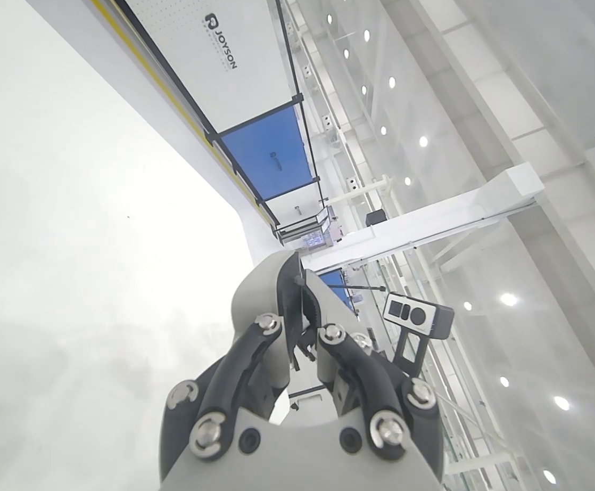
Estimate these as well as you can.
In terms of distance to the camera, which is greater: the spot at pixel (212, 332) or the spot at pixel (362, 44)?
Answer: the spot at pixel (362, 44)
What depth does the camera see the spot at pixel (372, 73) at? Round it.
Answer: 4.7m
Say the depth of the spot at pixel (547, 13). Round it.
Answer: 2.9m
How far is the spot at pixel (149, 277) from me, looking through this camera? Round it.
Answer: 0.3m
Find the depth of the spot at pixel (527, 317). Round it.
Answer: 3.0m
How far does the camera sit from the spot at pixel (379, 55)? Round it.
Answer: 4.5m
